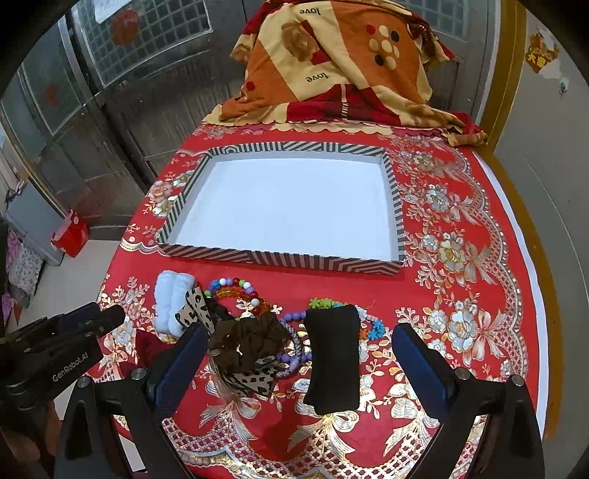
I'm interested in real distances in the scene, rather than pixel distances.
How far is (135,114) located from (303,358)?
1211mm

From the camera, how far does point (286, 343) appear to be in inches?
8.94

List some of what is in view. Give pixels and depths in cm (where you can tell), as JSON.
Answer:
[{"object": "brown scrunchie", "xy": [247, 339], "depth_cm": 21.6}, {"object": "folded blanket", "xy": [339, 70], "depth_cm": 42.9}, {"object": "striped box", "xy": [280, 258], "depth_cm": 26.0}, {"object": "black pouch", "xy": [333, 354], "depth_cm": 19.7}, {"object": "tabletop", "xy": [460, 206], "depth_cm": 30.8}, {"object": "multicoloured bead bracelet", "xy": [236, 289]}]

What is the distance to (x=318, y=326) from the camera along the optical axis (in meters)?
0.208

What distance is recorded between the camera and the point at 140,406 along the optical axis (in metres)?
0.049

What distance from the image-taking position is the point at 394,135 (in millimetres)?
422

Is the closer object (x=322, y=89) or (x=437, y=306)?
(x=437, y=306)

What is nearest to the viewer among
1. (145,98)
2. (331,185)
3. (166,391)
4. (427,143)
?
(166,391)

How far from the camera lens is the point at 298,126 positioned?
1.491 feet

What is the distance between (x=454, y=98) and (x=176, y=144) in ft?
3.966

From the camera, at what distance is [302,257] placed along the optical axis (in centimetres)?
25.0

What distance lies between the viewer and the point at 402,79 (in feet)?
1.316

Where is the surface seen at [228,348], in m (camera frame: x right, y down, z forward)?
(-0.071, 0.090, 0.217)

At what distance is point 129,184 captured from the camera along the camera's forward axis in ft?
3.419

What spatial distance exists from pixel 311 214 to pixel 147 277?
0.273 m

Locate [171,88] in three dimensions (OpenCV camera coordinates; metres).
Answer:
(-0.509, -0.701, 0.611)

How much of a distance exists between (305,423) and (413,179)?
40.0cm

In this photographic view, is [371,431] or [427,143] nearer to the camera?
[371,431]
